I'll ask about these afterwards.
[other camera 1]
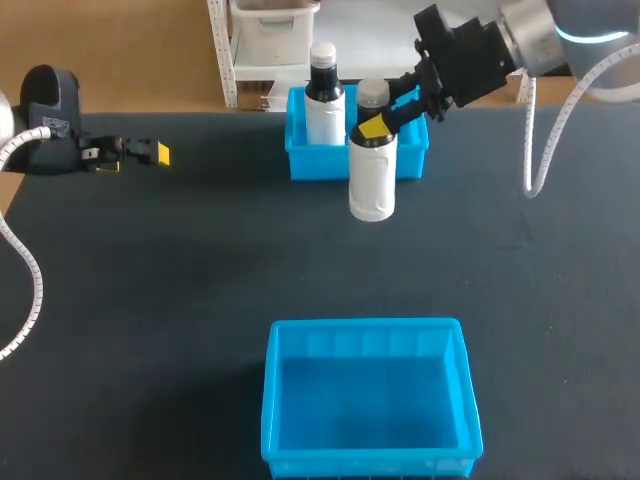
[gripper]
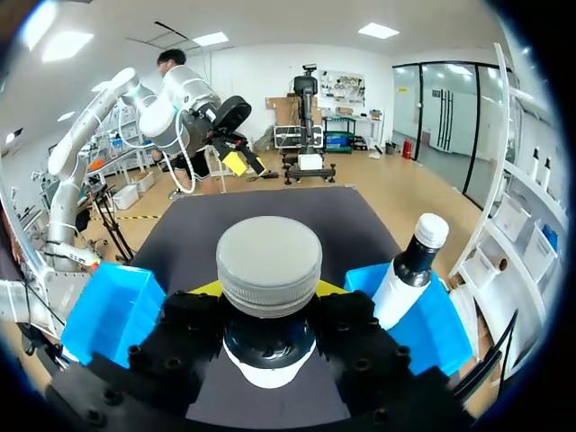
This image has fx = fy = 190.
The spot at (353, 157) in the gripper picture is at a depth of 3.4 meters.
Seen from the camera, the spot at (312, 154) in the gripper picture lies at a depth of 2.4 meters.
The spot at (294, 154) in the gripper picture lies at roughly 3.1 meters from the camera.
